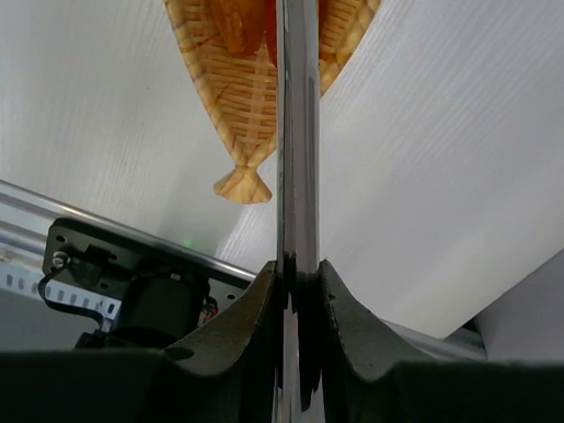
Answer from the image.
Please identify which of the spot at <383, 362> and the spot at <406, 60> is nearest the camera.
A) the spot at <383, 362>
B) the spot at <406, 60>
A)

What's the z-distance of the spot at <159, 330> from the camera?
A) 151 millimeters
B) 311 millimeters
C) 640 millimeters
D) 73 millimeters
B)

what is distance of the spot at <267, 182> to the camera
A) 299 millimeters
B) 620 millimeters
A)

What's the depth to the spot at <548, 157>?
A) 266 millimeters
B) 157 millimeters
A)

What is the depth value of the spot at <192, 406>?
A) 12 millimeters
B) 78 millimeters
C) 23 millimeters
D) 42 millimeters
D)

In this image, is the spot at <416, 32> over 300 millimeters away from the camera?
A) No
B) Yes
A)

